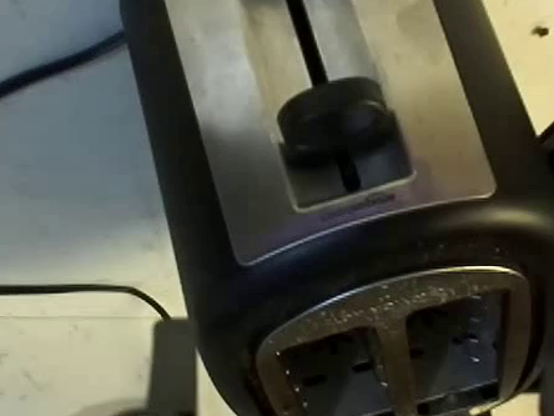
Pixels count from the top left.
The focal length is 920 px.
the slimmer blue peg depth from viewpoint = No slimmer blue peg visible
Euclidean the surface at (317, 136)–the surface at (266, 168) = 2 cm
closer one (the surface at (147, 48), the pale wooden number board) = Not found
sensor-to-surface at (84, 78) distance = 48 cm
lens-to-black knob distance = 31 cm
